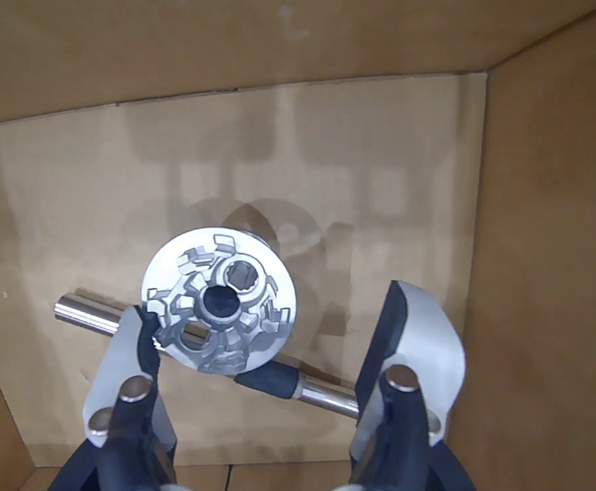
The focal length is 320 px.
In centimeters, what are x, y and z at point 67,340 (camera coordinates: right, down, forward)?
(-13.4, 5.6, 17.2)

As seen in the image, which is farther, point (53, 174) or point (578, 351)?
point (53, 174)

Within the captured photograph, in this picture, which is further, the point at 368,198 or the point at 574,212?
the point at 368,198

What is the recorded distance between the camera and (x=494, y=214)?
0.523 ft

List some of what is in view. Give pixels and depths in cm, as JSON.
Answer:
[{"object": "metal disc", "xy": [219, 306], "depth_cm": 12.2}, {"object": "rod", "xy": [320, 395], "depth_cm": 17.3}]

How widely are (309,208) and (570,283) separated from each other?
109mm

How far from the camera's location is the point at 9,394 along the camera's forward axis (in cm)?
17.8

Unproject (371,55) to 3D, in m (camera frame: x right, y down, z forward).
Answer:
(0.027, -0.069, 0.127)

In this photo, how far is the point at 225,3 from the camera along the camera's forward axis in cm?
8.3

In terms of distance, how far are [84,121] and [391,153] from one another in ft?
0.477

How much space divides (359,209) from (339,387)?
10.1 cm

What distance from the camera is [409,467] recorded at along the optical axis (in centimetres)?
6.1

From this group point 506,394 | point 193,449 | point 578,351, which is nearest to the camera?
point 578,351

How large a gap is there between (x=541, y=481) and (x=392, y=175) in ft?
0.478

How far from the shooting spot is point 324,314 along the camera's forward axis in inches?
6.95

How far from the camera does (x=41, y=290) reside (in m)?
0.166

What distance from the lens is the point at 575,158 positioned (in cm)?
11.5

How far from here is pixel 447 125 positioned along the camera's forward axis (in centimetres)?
15.9
